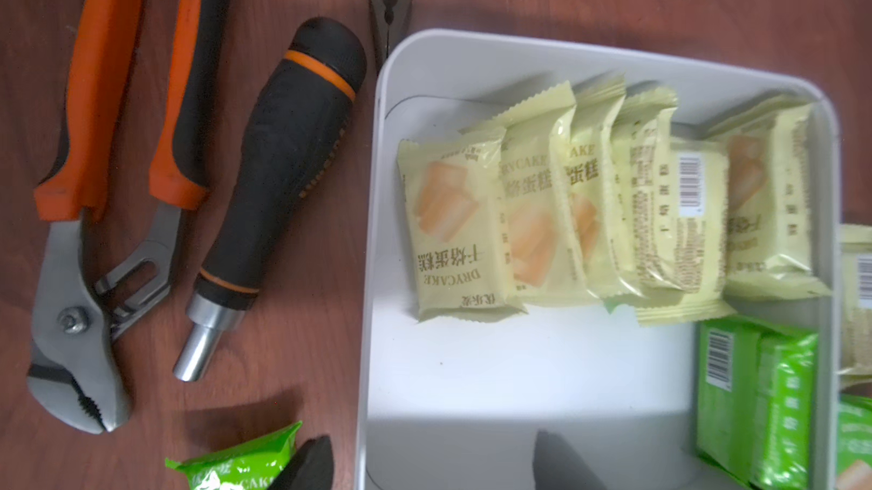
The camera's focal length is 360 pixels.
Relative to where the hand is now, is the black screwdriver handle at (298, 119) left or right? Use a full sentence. The black screwdriver handle at (298, 119) is positioned to the gripper's left.
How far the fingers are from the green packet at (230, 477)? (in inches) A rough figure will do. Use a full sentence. From the end effector fingertips to the green packet at (230, 477) it is 4 inches.
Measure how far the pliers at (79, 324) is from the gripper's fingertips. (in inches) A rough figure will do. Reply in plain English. Straight-line range from the fingertips to the pliers at (79, 324): 6 inches.
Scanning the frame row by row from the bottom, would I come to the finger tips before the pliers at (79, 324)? Yes.
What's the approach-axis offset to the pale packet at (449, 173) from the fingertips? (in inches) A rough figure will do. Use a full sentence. The gripper's remaining advance to be level with the pale packet at (449, 173) is 3 inches.
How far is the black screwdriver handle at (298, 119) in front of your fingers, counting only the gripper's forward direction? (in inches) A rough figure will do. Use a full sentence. The approach-axis offset between the TCP and the black screwdriver handle at (298, 119) is 3 inches.
